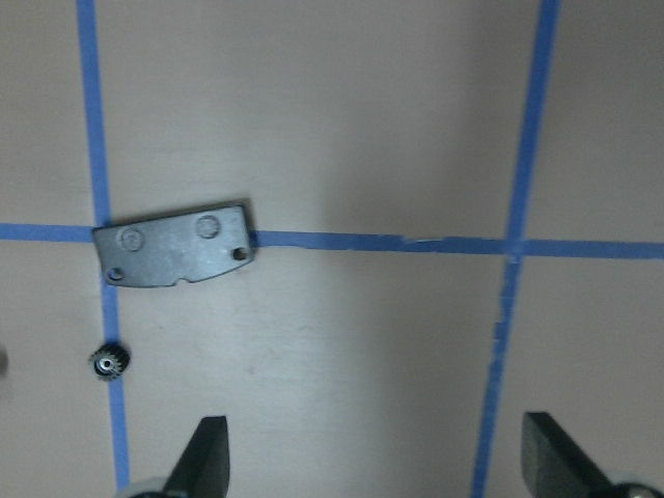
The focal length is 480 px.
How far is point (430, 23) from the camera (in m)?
0.249
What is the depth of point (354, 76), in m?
0.258
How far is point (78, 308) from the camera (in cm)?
29.9
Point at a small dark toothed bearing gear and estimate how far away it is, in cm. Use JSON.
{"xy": [109, 360], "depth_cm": 29.7}
